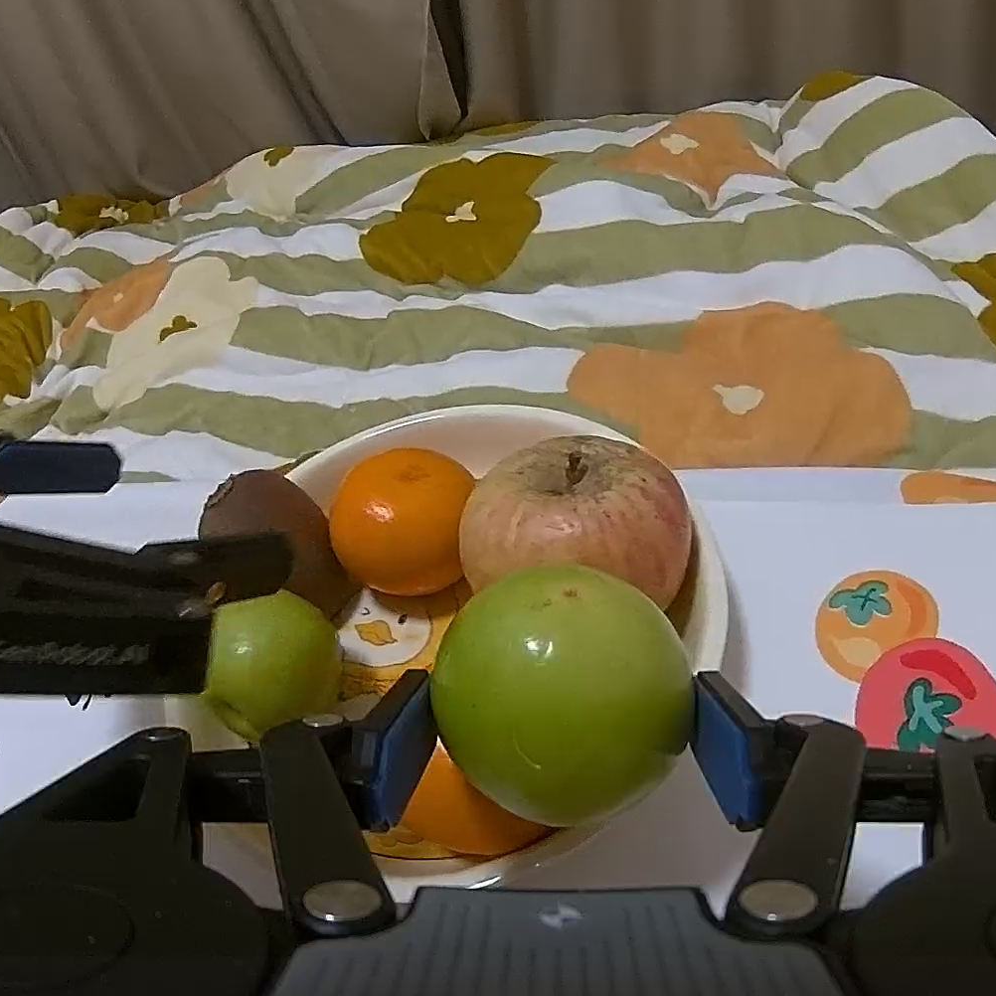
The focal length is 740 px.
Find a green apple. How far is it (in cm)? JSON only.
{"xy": [564, 690], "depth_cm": 11.5}
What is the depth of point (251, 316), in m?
0.805
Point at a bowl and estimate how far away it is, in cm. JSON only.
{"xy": [475, 434], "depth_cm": 31.0}
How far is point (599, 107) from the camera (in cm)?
113.3
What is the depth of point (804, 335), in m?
0.616
